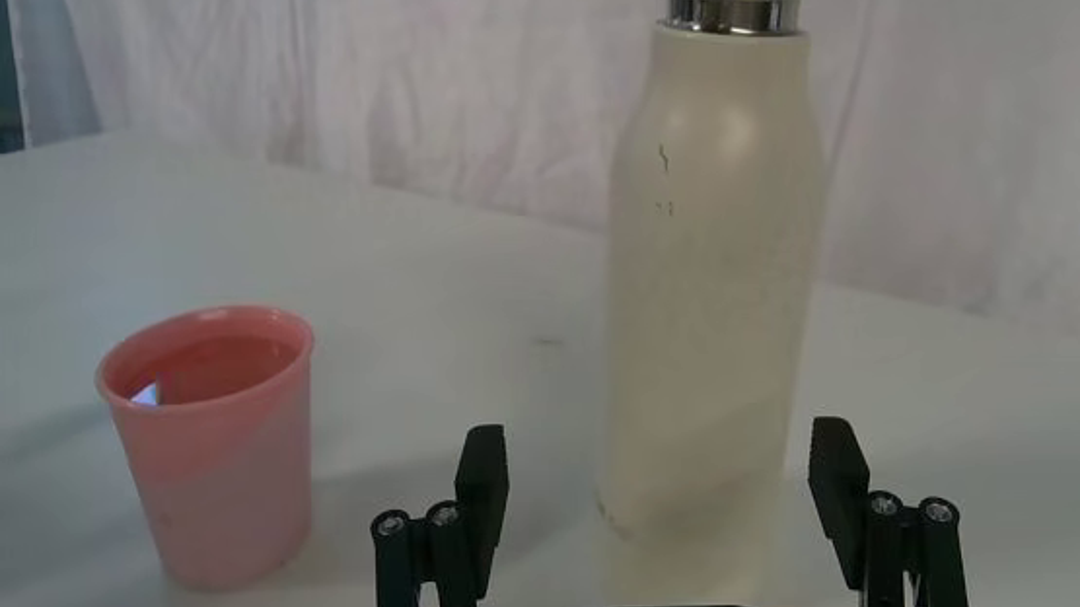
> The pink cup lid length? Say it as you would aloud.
Ten centimetres
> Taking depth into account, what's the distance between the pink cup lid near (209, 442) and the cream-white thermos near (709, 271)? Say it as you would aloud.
Seventeen centimetres
